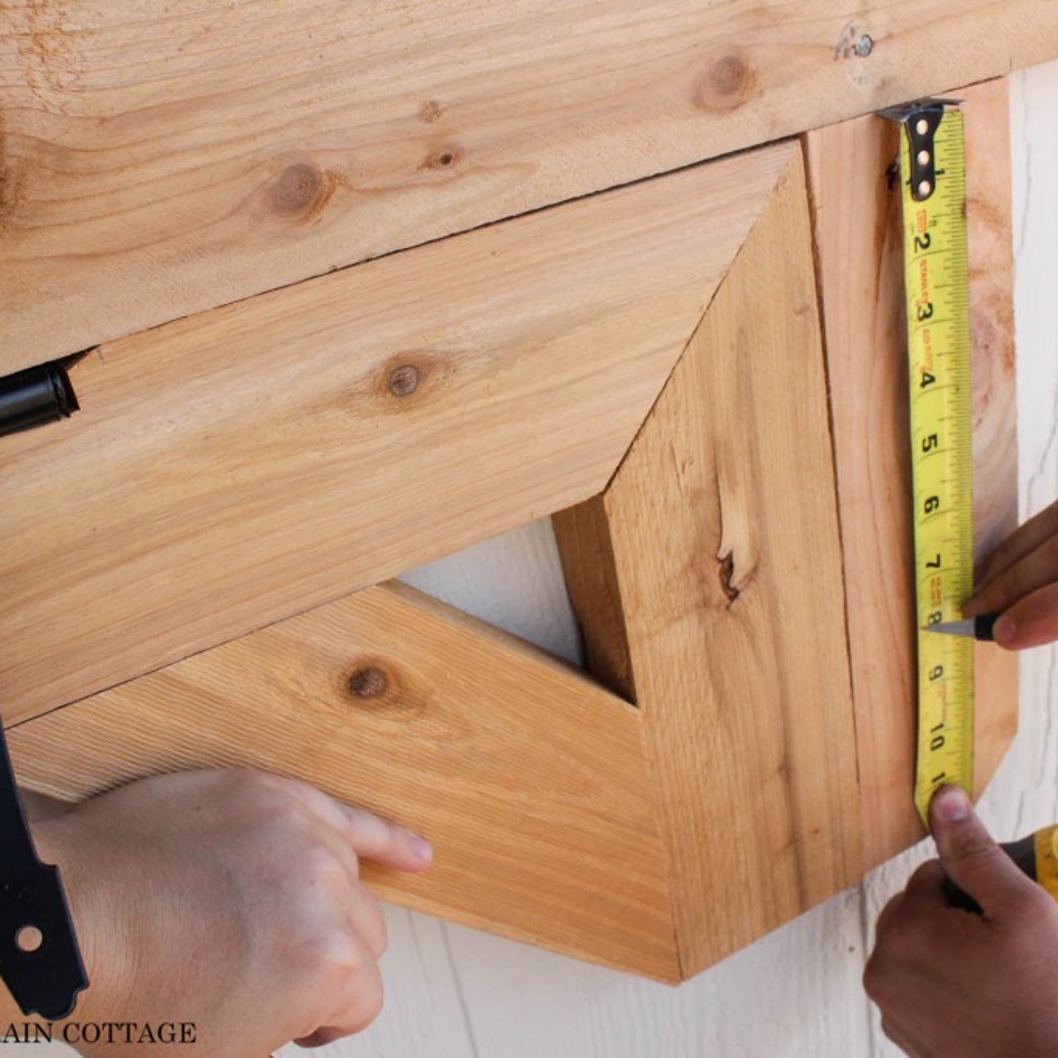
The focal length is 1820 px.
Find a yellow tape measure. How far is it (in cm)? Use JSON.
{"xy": [939, 432], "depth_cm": 74.0}
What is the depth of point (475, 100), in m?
0.600
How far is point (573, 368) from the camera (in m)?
0.651
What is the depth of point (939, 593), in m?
0.770
